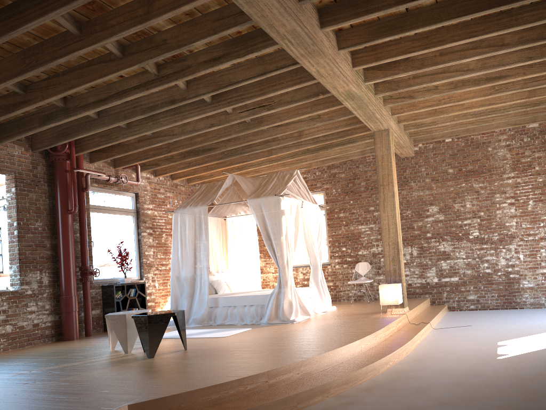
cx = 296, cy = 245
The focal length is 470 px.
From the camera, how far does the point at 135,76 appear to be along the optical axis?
5988 millimetres

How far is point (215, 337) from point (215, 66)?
3569 millimetres

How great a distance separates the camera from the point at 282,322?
759 cm

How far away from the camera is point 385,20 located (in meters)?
5.30

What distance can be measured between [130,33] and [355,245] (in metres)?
7.31

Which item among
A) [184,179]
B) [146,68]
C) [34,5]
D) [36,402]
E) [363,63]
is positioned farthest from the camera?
[184,179]

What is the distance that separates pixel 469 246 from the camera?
32.6ft

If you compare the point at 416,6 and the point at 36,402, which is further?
the point at 416,6

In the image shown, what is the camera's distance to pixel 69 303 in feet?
25.0

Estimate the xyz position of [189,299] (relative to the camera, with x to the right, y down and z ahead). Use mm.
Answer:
(-1910, 957, 8421)

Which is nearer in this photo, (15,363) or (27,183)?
(15,363)

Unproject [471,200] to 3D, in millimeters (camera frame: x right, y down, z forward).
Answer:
(3686, -955, 9936)

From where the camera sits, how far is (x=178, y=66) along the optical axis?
5.72 m

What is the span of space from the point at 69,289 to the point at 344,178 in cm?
633

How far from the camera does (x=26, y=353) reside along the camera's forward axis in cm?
657

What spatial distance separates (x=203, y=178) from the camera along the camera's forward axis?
11.2 metres

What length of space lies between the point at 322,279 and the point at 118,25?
5.88m

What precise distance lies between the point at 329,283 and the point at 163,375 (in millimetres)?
7132

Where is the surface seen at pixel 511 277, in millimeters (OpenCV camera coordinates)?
(4389, 656, 9611)

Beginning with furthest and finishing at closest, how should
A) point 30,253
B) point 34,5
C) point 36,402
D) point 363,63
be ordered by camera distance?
point 30,253
point 363,63
point 34,5
point 36,402

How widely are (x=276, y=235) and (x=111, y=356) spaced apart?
10.7 ft

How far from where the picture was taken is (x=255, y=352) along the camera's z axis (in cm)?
520

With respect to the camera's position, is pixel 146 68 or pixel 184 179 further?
pixel 184 179
